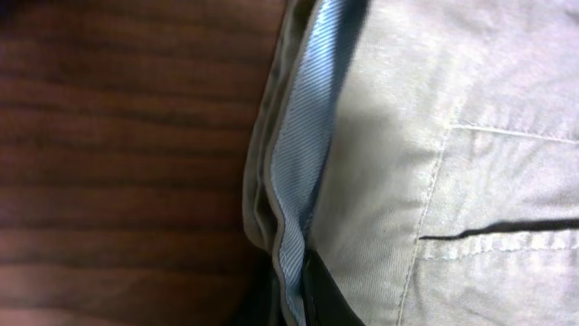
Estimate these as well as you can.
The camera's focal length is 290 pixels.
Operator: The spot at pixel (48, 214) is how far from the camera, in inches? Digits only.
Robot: 3.1
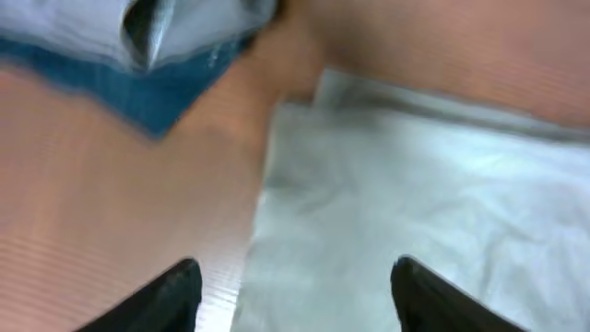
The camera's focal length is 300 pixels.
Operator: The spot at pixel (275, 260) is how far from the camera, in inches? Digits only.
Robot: 9.0
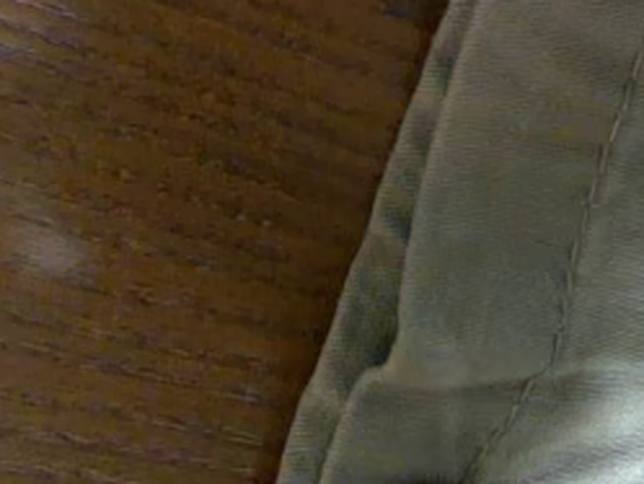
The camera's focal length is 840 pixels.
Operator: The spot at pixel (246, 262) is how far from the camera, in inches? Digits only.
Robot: 3.5
